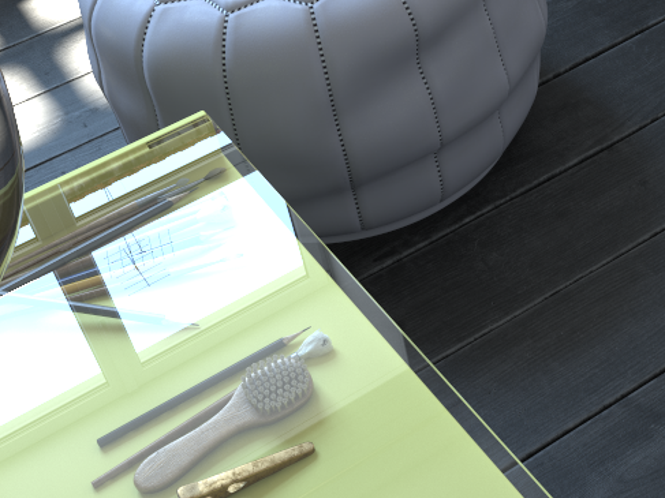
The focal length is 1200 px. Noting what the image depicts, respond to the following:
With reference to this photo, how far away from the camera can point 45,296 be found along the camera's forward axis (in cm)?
1090

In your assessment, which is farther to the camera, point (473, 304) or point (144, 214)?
point (144, 214)

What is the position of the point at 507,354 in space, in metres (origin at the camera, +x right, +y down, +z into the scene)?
(0.20, 0.12, 1.39)

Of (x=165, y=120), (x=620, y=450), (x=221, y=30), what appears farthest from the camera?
(x=165, y=120)

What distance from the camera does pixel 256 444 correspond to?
10782 millimetres

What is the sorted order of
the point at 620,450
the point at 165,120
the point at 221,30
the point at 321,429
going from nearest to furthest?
1. the point at 620,450
2. the point at 221,30
3. the point at 165,120
4. the point at 321,429

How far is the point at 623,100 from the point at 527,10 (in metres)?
0.27

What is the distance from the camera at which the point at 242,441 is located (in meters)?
10.8

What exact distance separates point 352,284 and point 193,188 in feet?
5.35

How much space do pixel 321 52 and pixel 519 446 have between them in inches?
19.1

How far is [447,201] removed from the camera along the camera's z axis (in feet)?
5.20

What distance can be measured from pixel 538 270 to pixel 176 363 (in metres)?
9.59

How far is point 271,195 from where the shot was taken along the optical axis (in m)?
10.6

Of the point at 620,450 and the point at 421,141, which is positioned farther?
the point at 421,141

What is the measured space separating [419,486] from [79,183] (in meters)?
3.97

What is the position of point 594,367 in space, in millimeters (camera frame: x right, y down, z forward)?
(297, 135, 1348)

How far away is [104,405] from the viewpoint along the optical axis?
1091cm

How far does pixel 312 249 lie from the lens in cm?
1060

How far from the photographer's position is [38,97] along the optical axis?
76.6 inches

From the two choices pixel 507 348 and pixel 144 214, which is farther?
pixel 144 214

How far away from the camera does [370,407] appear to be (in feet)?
34.8

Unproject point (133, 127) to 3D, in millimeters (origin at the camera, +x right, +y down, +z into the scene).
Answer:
(-246, -152, 1519)

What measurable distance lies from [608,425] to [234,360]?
9634 mm
